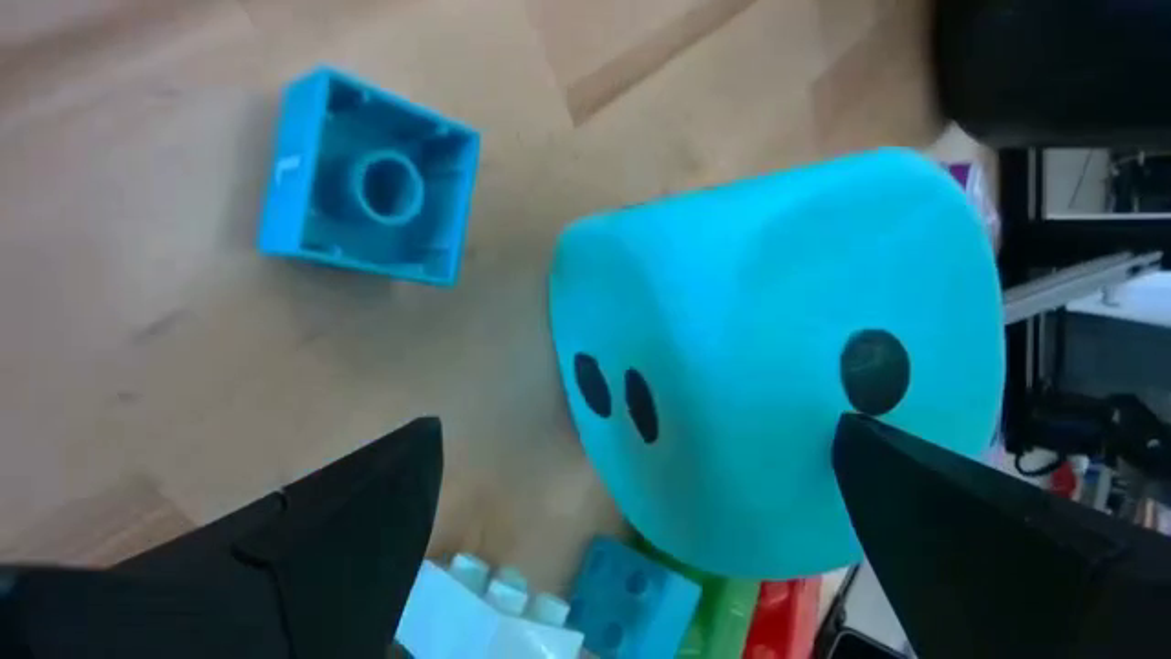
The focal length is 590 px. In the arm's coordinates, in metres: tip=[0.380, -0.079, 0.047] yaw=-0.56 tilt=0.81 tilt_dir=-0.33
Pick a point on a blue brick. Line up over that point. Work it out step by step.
Blue brick: at (370, 176)
Where the gripper would land: (466, 380)
Offset right in the image ≈ -0.031 m
Offset up in the image ≈ 0.047 m
Image right, in the arm's axes = (cos(yaw), sin(yaw)) = (cos(-0.56), sin(-0.56)) = (0.847, -0.531)
Image up, in the arm's axes = (-sin(yaw), cos(yaw)) = (0.531, 0.847)
Move = offset right · image right + offset up · image up = -0.031 · (0.847, -0.531) + 0.047 · (0.531, 0.847) = (-0.001, 0.056) m
Target = tip + move = (0.380, -0.079) + (-0.001, 0.056) = (0.379, -0.023) m
Distance to move = √((-0.001)² + 0.056²) = 0.056 m
Lined up before the move (within 0.02 m)? 0.056 ≥ 0.02, so no
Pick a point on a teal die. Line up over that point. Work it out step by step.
Teal die: at (787, 368)
Where the gripper would land: (466, 380)
Offset right in the image ≈ 0.017 m
Offset up in the image ≈ 0.012 m
Image right, in the arm's axes = (cos(yaw), sin(yaw)) = (cos(-0.56), sin(-0.56)) = (0.847, -0.531)
Image up, in the arm's axes = (-sin(yaw), cos(yaw)) = (0.531, 0.847)
Move = offset right · image right + offset up · image up = 0.017 · (0.847, -0.531) + 0.012 · (0.531, 0.847) = (0.021, 0.001) m
Target = tip + move = (0.380, -0.079) + (0.021, 0.001) = (0.401, -0.078) m
Distance to move = √(0.021² + 0.001²) = 0.021 m
Lined up before the move (within 0.02 m)? 0.021 ≥ 0.02, so no
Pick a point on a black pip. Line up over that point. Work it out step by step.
Black pip: at (877, 372)
Where the gripper would land: (466, 380)
Offset right in the image ≈ 0.036 m
Offset up in the image ≈ 0.010 m
Image right, in the arm's axes = (cos(yaw), sin(yaw)) = (cos(-0.56), sin(-0.56)) = (0.847, -0.531)
Image up, in the arm's axes = (-sin(yaw), cos(yaw)) = (0.531, 0.847)
Move = offset right · image right + offset up · image up = 0.036 · (0.847, -0.531) + 0.010 · (0.531, 0.847) = (0.036, -0.011) m
Target = tip + move = (0.380, -0.079) + (0.036, -0.011) = (0.416, -0.090) m
Distance to move = √(0.036² + (-0.011)²) = 0.038 m
Lined up before the move (within 0.02 m)? 0.038 ≥ 0.02, so no
